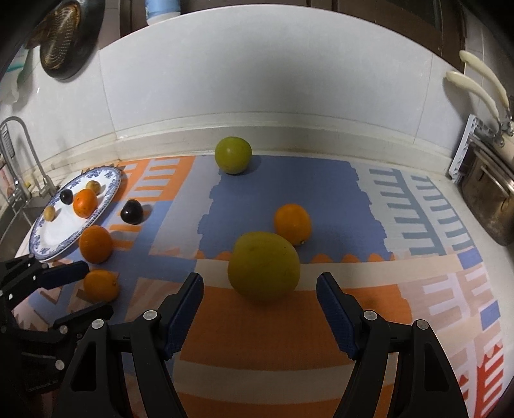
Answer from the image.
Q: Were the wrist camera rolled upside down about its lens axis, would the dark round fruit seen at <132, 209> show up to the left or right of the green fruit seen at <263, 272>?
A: right
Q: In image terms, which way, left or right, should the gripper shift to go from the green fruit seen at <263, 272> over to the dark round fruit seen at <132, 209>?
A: left
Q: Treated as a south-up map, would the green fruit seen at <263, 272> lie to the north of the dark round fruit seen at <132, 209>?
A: yes
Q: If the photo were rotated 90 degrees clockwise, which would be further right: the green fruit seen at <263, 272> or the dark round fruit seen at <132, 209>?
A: the dark round fruit
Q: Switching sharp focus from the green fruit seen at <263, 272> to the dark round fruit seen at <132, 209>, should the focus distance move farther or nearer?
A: farther
